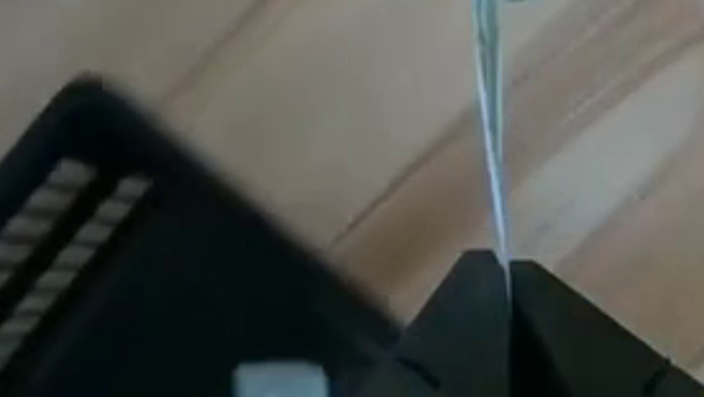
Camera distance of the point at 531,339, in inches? 3 in.
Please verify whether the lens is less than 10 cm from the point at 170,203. No.
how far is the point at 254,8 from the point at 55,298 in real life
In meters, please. 0.08 m.
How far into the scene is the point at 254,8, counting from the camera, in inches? 8 in.
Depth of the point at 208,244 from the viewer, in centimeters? 21 cm.
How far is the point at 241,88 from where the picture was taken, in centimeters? 21 cm.
